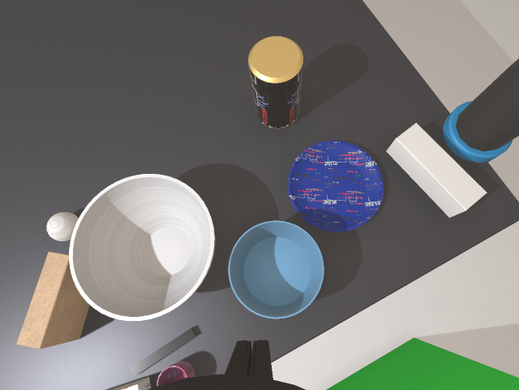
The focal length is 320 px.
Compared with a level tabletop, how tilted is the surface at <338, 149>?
Around 24 deg
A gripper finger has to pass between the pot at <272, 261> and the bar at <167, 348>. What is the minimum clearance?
Around 80 millimetres
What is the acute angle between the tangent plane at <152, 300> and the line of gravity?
Around 31 deg
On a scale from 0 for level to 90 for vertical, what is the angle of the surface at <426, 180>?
Around 90 deg
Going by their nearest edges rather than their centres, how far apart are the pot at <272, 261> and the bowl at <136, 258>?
Around 19 millimetres
